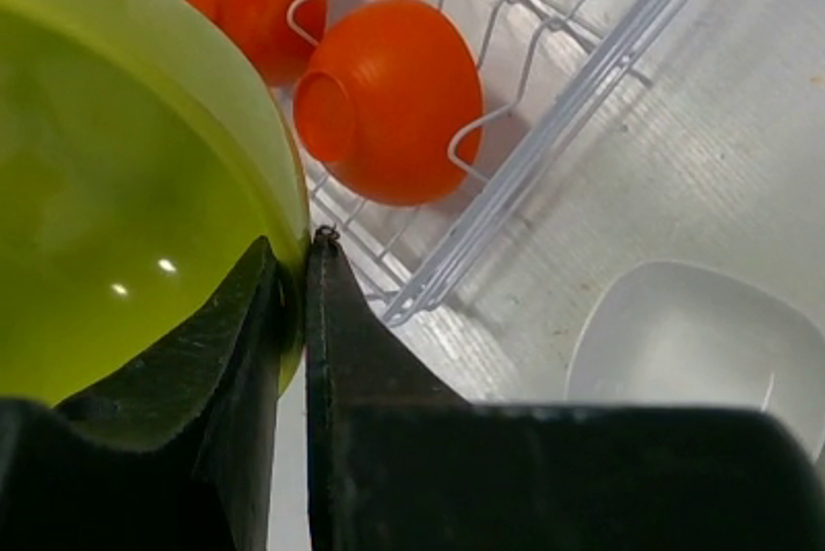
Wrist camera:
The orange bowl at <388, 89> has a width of 0.083 m.
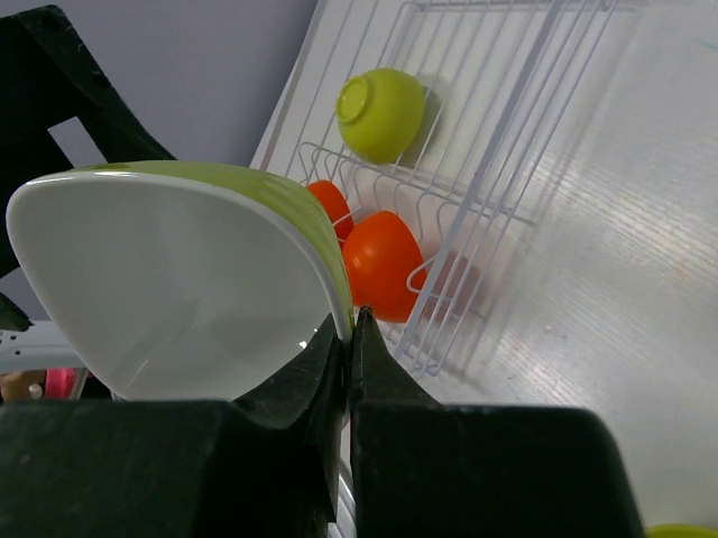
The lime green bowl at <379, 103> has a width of 0.096 m.
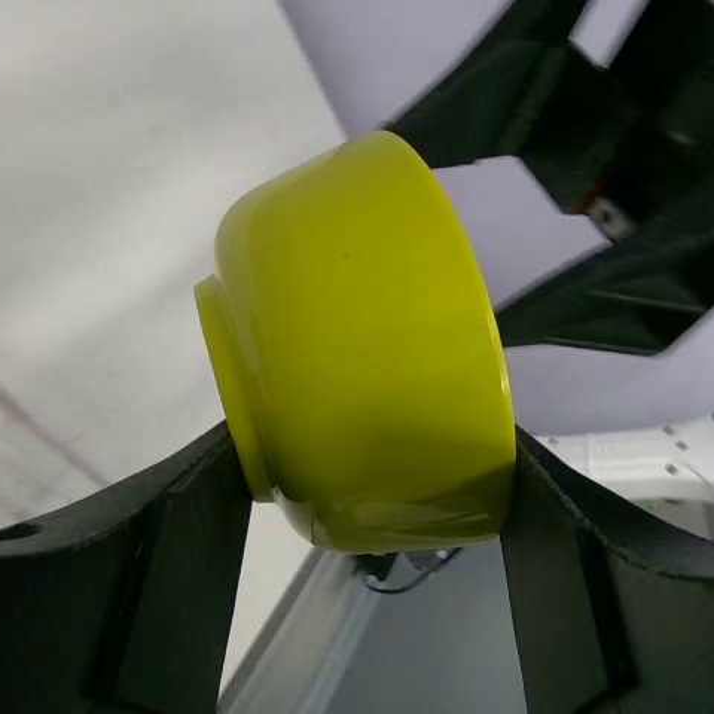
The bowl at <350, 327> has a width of 0.058 m.
